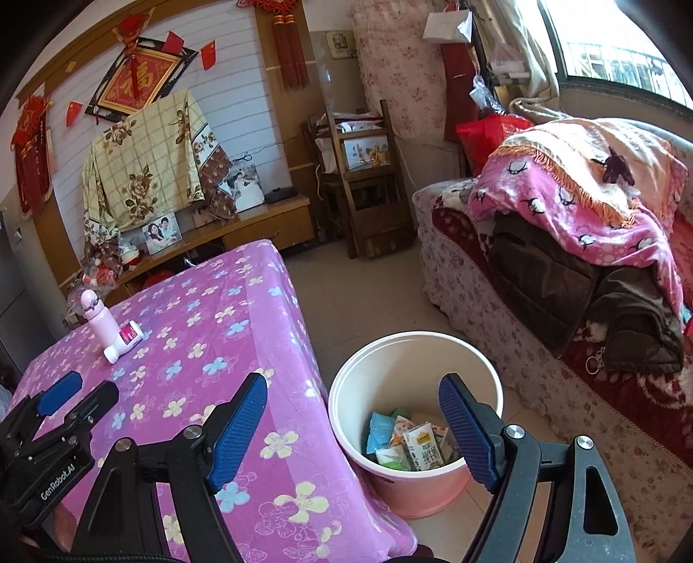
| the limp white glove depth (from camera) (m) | not in this picture |
| 3D dist the spot at pixel x=255, y=166 to the bin at x=347, y=386 (m) | 1.64 |
